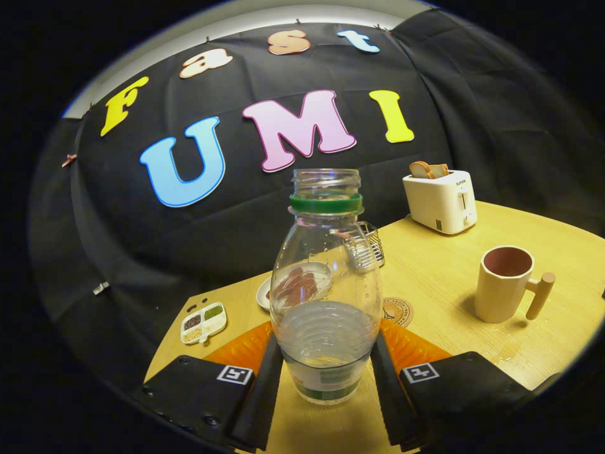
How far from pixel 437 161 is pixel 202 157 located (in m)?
1.015

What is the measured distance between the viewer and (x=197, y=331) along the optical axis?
0.371 metres

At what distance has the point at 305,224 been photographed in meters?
0.089

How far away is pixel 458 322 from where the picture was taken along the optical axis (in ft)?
0.637

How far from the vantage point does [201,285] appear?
66.5cm

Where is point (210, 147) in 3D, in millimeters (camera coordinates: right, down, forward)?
(-311, -299, 591)

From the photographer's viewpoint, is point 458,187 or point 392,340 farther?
point 458,187

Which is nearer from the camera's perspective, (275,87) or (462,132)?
(275,87)

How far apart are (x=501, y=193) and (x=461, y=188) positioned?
70.4cm

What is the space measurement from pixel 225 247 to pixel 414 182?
62.8 centimetres

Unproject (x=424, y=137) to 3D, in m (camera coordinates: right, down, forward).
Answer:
(0.566, -0.507, 0.779)

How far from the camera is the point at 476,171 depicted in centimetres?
77.7

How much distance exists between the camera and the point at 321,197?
0.082 m

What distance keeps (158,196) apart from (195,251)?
0.845 feet

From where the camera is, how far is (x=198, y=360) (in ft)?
0.225

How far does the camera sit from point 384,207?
0.743 metres

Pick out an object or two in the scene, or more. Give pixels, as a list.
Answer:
- uncapped clear bottle (324, 297)
- mug (505, 283)

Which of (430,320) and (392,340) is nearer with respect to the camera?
(392,340)
